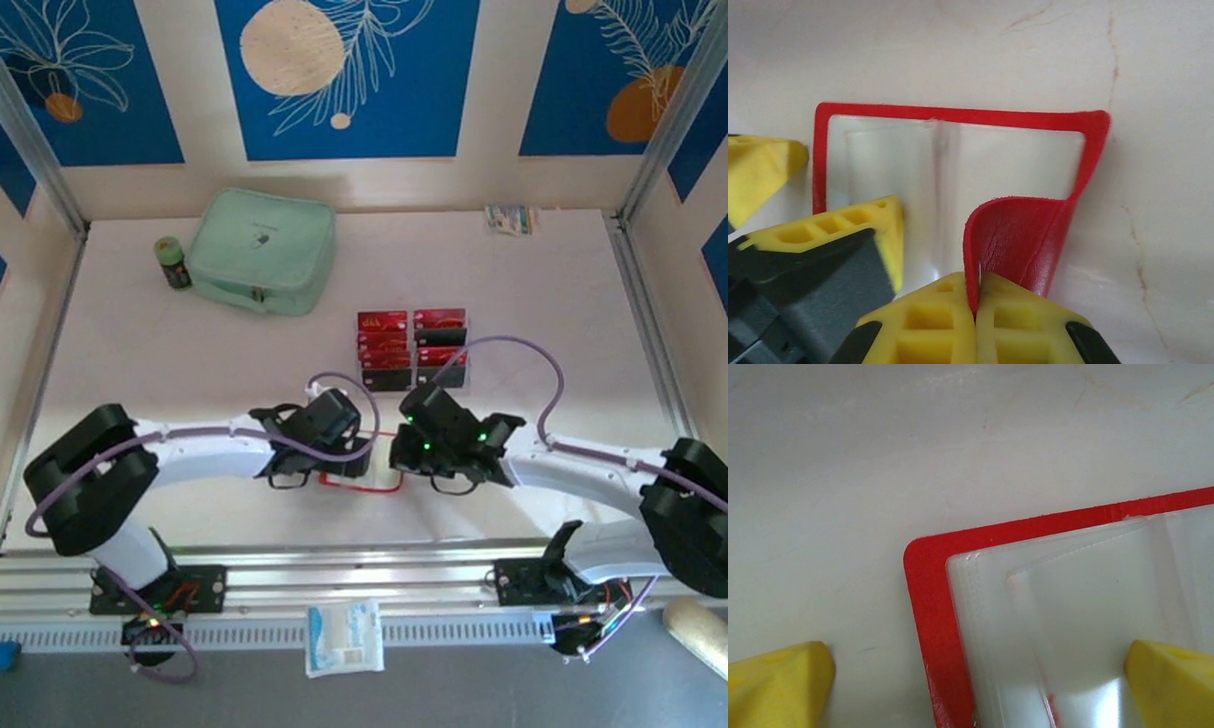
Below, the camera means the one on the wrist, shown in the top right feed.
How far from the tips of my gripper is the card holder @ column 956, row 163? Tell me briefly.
About 6 cm from the card holder @ column 956, row 163.
